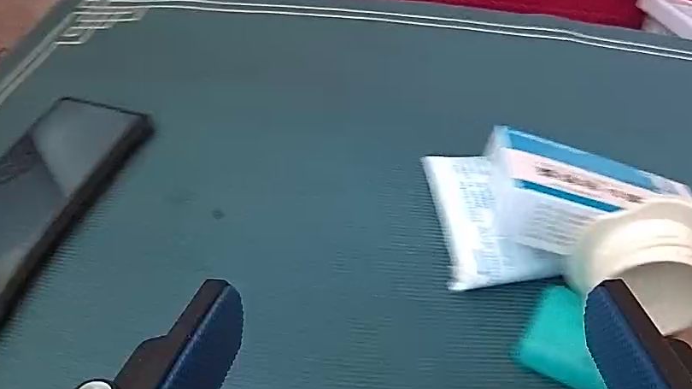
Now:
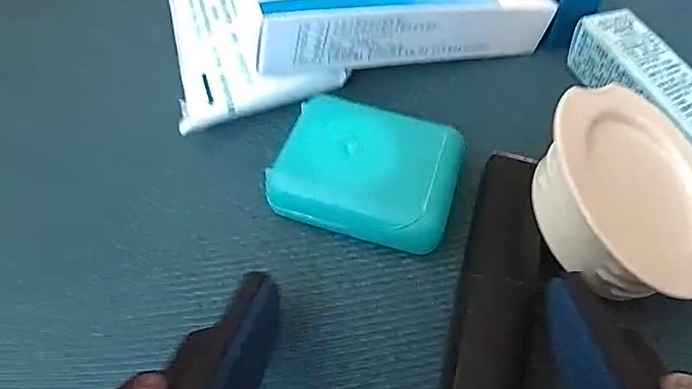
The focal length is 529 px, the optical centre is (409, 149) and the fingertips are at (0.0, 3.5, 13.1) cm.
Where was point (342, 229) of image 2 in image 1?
[564, 381]
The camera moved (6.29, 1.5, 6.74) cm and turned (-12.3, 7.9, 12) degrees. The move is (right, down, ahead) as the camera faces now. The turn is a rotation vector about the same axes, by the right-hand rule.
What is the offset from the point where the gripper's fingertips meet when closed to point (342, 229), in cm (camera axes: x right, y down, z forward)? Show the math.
Same point in image 1: (564, 381)
Lens distortion: too large to triangulate
Depth ~ 13.5 cm
Right of the camera = (x - centre x) * depth / focal length = (342 - 409) * 13.5 / 529 = -1.7 cm
Down from the camera = (y - centre y) * depth / focal length = (229 - 149) * 13.5 / 529 = 2.0 cm
Offset = (right, down, depth) - fingertips = (-1.7, 2.0, 13.5) - (0.0, 3.5, 13.1) = (-1.7, -1.5, 0.4) cm
Is that point where the fingertips would close? maybe
